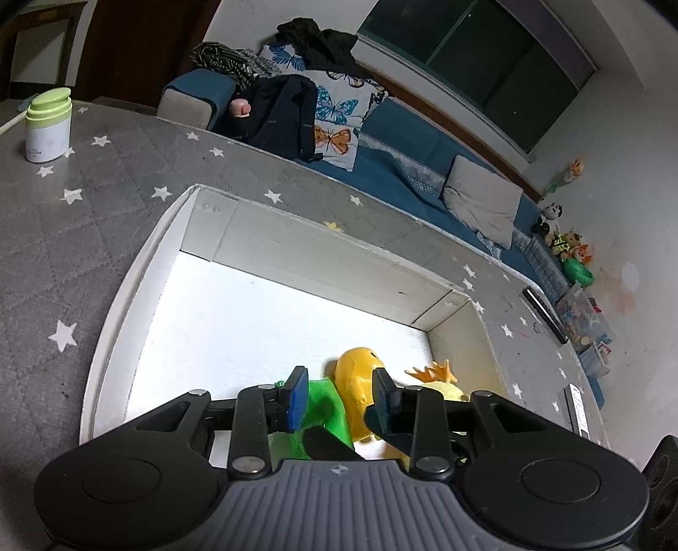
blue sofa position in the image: (403, 140)
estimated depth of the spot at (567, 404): 0.443 m.
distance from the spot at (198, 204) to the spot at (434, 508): 0.227 m.
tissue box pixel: Not in the image.
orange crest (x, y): (442, 372)
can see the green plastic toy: Yes.
